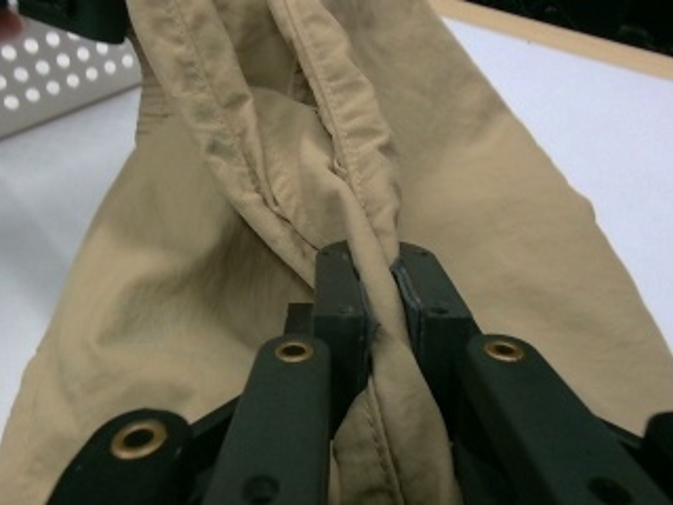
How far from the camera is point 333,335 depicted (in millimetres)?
76

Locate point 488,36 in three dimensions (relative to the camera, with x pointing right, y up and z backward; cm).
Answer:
(14.0, 19.8, -41.9)

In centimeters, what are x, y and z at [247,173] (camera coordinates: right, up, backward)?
(-2.9, 2.5, -14.6)

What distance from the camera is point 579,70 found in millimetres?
367

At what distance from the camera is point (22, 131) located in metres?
0.340

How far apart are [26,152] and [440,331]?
0.351 m

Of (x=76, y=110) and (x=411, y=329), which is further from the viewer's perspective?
(x=76, y=110)

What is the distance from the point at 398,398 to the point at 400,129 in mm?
140

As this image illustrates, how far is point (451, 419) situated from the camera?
80 mm

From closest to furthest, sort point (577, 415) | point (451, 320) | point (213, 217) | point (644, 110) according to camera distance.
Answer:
point (577, 415)
point (451, 320)
point (213, 217)
point (644, 110)

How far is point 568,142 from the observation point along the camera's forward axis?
11.91 inches

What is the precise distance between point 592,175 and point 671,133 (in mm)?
79

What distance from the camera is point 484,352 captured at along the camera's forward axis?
0.232ft

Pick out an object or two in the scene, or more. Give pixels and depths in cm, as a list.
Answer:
- garment (381, 274): 9.6 cm

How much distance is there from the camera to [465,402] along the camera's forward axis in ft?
0.242

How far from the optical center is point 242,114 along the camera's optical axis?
15.3 cm

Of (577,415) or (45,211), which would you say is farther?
(45,211)

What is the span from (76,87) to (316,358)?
1.210ft
